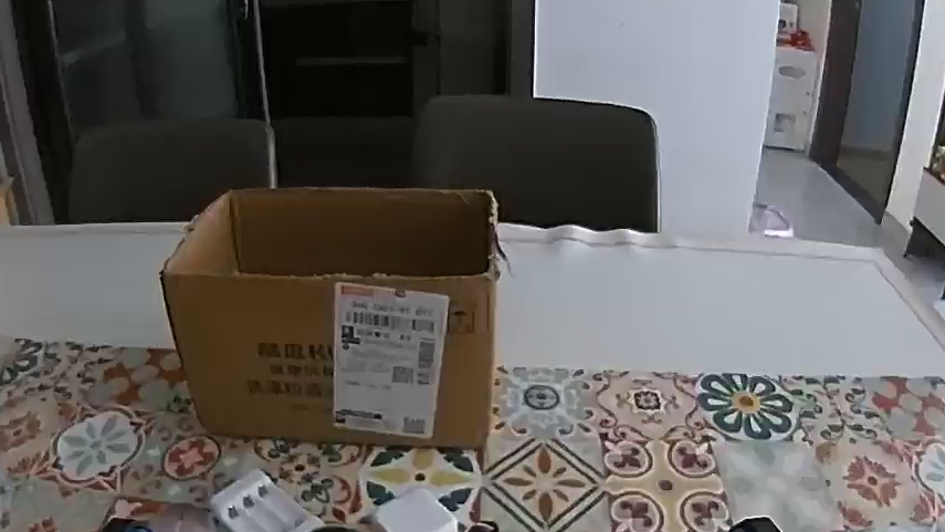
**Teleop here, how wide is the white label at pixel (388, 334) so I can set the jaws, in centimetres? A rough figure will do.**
around 7 cm

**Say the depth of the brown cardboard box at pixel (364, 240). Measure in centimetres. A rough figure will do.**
around 58 cm

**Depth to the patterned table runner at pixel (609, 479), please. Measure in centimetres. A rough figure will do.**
around 49 cm

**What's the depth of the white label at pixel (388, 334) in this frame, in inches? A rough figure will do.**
around 18 in

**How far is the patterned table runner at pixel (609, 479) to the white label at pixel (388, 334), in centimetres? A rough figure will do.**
around 20 cm

